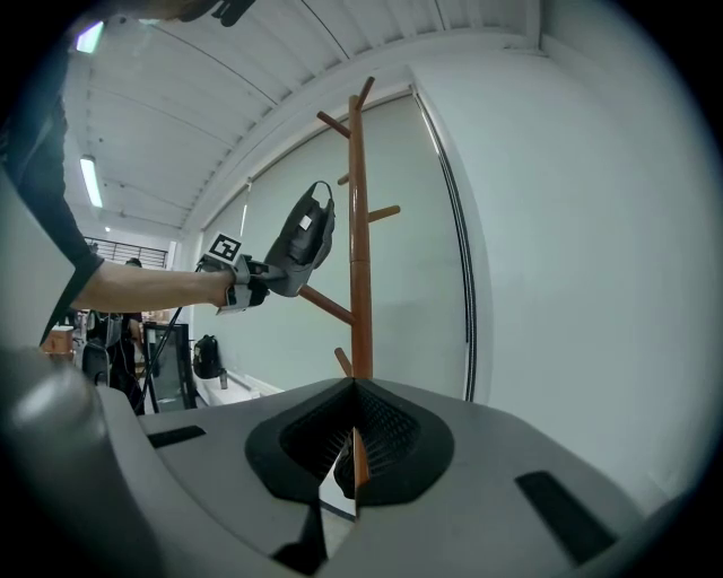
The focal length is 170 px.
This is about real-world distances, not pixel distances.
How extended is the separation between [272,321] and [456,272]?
1.142 m

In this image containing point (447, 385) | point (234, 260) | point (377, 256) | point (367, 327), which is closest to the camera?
point (367, 327)

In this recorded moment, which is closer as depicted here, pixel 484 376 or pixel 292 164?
pixel 484 376

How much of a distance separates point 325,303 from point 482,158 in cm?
65.7

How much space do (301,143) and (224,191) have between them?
1.326 metres

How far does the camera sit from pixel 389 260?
777 mm

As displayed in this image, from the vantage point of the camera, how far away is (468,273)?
0.607 m

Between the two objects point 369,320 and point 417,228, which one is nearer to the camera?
point 369,320

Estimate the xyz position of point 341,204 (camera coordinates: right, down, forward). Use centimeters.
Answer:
(-11.1, -49.1, 91.6)

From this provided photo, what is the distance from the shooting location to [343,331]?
0.847 m

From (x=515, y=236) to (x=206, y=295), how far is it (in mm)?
746

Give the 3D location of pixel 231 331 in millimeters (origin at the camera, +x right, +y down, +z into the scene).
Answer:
(-1267, 402, 1407)

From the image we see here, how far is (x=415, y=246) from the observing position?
0.728 metres

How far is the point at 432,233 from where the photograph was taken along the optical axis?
0.697 m

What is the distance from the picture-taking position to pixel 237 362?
133.3 centimetres

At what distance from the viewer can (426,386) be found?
0.655 metres

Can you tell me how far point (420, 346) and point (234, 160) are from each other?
2466mm

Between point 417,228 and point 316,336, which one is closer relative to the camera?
point 417,228

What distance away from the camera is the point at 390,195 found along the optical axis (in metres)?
0.794

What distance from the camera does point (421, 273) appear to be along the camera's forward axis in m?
0.708

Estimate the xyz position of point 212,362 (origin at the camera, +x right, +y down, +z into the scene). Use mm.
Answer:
(-1684, 829, 1493)

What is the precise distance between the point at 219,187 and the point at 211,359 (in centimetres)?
213.3

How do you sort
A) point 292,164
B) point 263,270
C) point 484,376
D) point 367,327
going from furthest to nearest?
point 292,164, point 484,376, point 263,270, point 367,327
